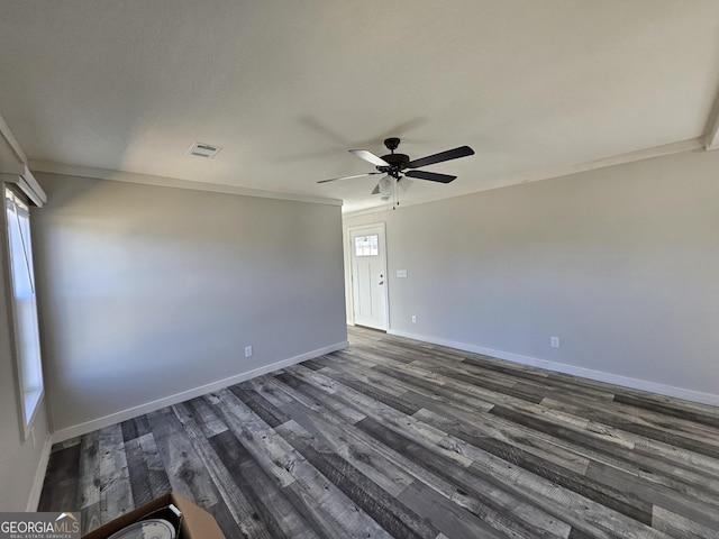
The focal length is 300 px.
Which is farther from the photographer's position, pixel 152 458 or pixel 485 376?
pixel 485 376

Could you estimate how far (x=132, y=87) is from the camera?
61.8 inches

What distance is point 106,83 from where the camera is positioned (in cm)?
153

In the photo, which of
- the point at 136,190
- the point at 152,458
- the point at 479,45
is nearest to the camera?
the point at 479,45

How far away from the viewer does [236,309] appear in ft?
11.8

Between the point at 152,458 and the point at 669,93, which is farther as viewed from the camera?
the point at 152,458

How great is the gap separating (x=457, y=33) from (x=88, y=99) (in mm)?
1968

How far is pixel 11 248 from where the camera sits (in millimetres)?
1868

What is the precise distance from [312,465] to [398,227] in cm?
391

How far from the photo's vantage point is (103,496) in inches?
75.6

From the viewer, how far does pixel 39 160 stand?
8.05ft

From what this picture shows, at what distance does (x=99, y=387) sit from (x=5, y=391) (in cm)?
136

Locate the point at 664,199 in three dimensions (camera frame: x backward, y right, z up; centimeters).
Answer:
(-286, 293, 67)

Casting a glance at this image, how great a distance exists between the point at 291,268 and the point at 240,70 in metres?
2.83

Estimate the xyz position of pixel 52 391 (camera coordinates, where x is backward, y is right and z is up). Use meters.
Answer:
(-2.54, -2.61, -1.04)

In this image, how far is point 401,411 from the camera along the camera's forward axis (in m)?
2.82

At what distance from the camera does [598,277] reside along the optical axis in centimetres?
325

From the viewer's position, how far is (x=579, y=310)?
3.39 meters

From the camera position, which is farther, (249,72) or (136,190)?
(136,190)

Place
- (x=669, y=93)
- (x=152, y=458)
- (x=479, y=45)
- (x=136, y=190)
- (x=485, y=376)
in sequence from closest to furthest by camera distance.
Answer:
(x=479, y=45) < (x=669, y=93) < (x=152, y=458) < (x=136, y=190) < (x=485, y=376)

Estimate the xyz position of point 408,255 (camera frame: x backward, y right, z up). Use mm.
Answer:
(-5137, 841, 242)

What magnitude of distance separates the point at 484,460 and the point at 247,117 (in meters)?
2.87

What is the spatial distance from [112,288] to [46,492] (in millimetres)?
1571
